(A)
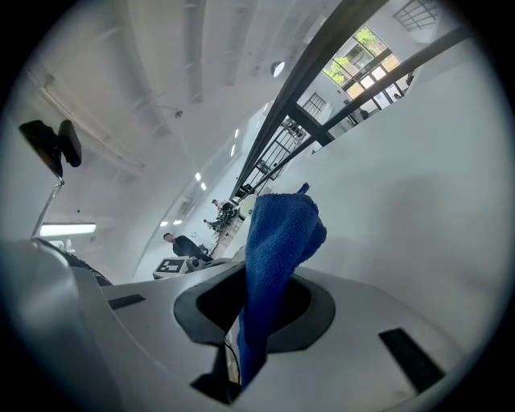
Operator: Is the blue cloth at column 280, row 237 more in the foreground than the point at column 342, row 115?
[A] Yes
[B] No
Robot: [A]
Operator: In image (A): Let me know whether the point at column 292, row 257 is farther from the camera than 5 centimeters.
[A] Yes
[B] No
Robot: [A]
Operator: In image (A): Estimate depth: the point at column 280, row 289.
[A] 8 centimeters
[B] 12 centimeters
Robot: [A]
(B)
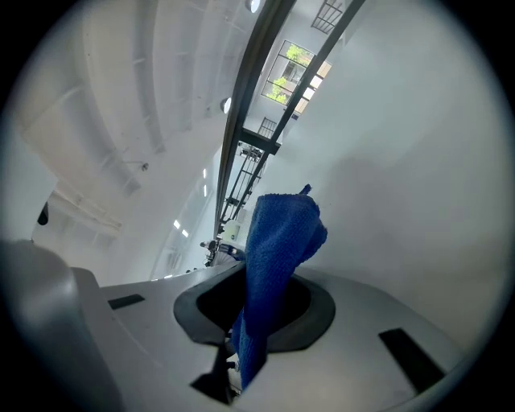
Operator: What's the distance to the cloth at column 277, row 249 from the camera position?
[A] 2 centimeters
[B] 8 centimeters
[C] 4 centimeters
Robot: [B]
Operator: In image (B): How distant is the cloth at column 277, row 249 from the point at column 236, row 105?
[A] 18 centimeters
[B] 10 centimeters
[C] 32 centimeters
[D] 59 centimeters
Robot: [D]
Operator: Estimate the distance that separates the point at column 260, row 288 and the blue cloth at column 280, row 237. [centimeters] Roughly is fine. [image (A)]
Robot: 4 centimeters
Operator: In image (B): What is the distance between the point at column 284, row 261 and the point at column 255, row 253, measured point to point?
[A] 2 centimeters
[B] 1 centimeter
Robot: [A]
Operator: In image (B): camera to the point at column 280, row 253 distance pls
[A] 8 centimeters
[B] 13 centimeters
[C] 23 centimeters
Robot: [A]
